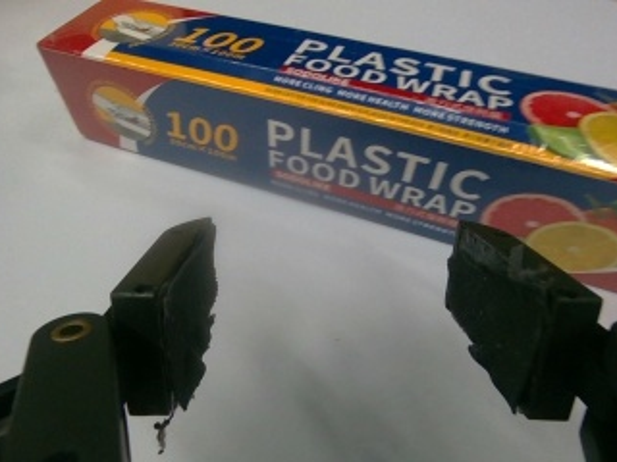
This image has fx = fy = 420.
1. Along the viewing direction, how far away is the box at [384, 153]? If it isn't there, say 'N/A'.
15.9 cm
